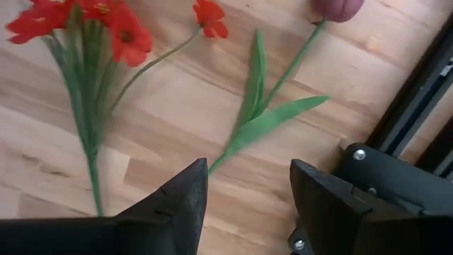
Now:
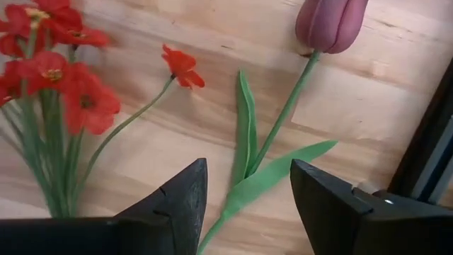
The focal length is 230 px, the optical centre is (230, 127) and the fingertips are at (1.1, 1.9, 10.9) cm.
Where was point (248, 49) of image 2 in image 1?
[267, 11]
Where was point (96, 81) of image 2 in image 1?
[136, 19]
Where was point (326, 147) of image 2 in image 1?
[320, 101]
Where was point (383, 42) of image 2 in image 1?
[380, 19]
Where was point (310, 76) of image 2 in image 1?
[315, 41]
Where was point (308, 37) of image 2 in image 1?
[320, 4]
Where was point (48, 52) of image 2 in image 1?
out of view
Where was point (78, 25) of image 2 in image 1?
out of view
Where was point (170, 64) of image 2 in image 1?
[199, 15]
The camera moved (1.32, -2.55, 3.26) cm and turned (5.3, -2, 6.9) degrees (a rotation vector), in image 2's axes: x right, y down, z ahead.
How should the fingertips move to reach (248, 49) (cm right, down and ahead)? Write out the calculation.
Same point in image 1: (267, 11)
Lens distortion: small
With the camera's turn undone = (267, 11) rotated by (-5.3, 2, -6.9) degrees = (261, 32)
Parallax in y = 32 − 49 = -17 px
Pixels from centre = 32 − 127 = -95 px
Depth = (focal length × move down − pixels from centre × move ahead) ÷ parallax = (230 × (-2.55) − (-95) × 3.26) ÷ (-17) = (-586.5 − (-309.7)) ÷ (-17) = -276.8 ÷ (-17) = 16.3 cm
Right of the camera = (x − centre x) × depth ÷ focal length = (248 − 230) × 16.3 ÷ 230 = 1.3 cm
Down from the camera = (y − centre y) × depth ÷ focal length = (49 − 127) × 16.3 ÷ 230 = -5.5 cm
Offset = (right, down, depth) − fingertips = (1.3, -5.5, 16.3) − (1.1, 1.9, 10.9) = (0.2, -7.4, 5.4) cm
Between the fingers? no
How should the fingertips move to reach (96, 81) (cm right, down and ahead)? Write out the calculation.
Same point in image 1: (136, 19)
Lens distortion: small
With the camera's turn undone = (136, 19) rotated by (-5.3, 2, -6.9) degrees = (138, 56)
Parallax in x = 138 − 96 = 42 px
Pixels from centre = 138 − 230 = -92 px
Depth = (focal length × move right − pixels from centre × move ahead) ÷ parallax = (230 × 1.32 − (-92) × 3.26) ÷ 42 = (303.6 − (-299.92)) ÷ 42 = 603.52 ÷ 42 = 14.4 cm
Right of the camera = (x − centre x) × depth ÷ focal length = (96 − 230) × 14.4 ÷ 230 = -8.4 cm
Down from the camera = (y − centre y) × depth ÷ focal length = (81 − 127) × 14.4 ÷ 230 = -2.9 cm
Offset = (right, down, depth) − fingertips = (-8.4, -2.9, 14.4) − (1.1, 1.9, 10.9) = (-9.5, -4.8, 3.5) cm
Between the fingers? no
